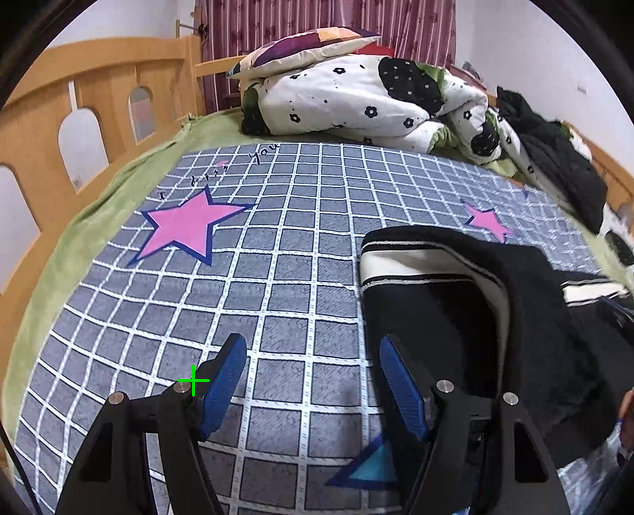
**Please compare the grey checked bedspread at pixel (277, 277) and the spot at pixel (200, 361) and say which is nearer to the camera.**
Should be the spot at pixel (200, 361).

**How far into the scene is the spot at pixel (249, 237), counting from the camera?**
Its depth is about 27.0 centimeters.

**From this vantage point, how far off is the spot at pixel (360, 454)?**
Depth: 12.8 centimeters.

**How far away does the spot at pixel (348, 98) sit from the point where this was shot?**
Depth: 39.5 centimeters.

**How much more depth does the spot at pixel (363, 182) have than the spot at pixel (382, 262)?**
15.4 centimeters behind.

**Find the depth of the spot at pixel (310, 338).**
Its depth is about 19.1 centimeters.

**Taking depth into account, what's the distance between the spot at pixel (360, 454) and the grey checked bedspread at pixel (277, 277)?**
~17.0 centimeters

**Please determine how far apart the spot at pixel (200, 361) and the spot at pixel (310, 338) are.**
My estimate is 9.1 centimeters.

